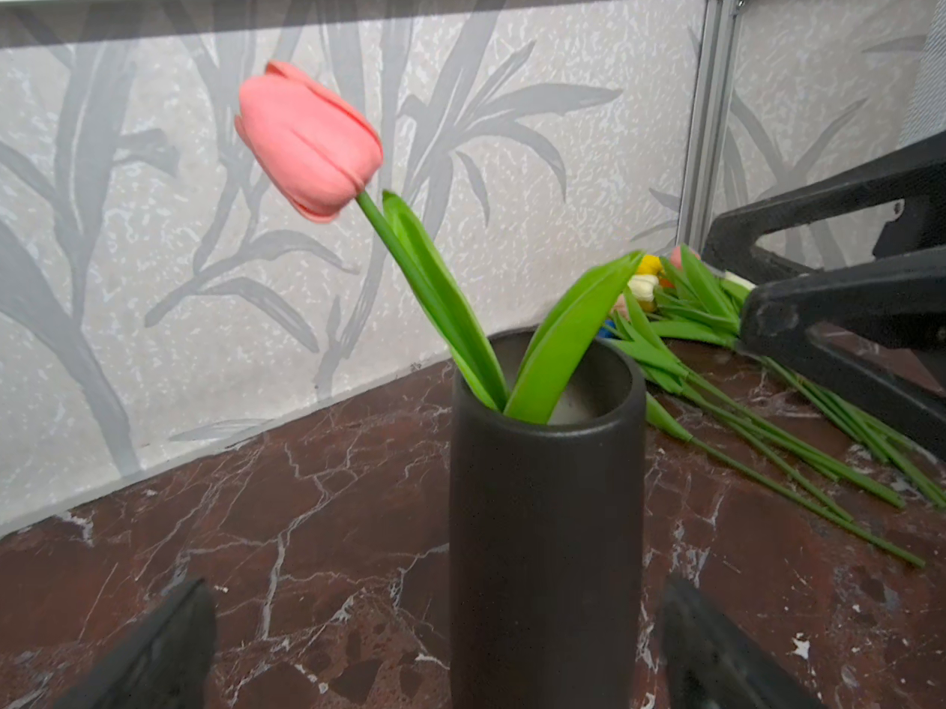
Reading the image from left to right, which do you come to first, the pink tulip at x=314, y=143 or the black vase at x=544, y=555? the pink tulip
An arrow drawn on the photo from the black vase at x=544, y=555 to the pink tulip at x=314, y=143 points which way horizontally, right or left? left
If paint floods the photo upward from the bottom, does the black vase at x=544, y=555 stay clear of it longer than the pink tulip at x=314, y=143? no
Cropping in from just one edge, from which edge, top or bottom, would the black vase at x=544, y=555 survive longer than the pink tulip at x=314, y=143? top
